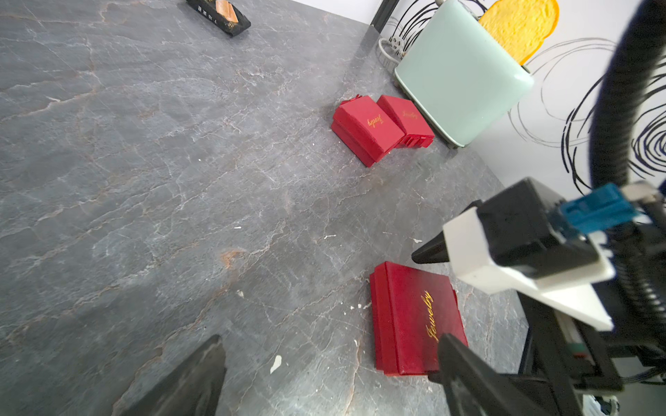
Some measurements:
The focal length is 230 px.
the red jewelry box @ 415,301 forward separation from the fingertips along the approach axis: 9.2cm
L/R offset from the jaws to the red jewelry box @ 415,301: right: 7.7cm
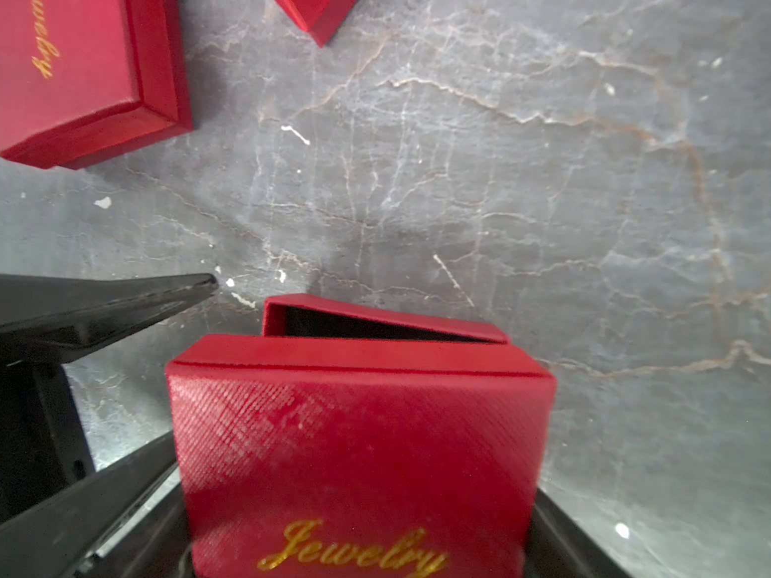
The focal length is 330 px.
the small red box @ 80,63 forward separation from the fingertips along the approach axis: 9.2cm
L/R offset from the jaws to the small red box @ 80,63: left: 10.8cm
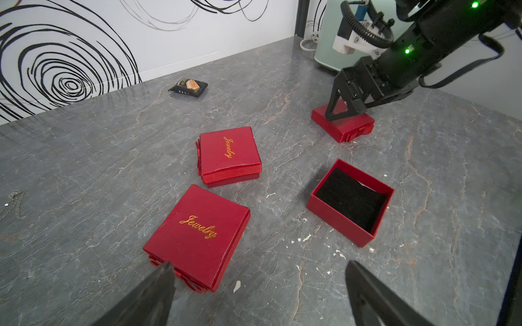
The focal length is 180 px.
the red jewelry box @ 194,240 forward separation from the fingertips along the approach axis: 7.7cm
L/R offset from the jaws to the red jewelry box @ 194,240: left: 6.9cm
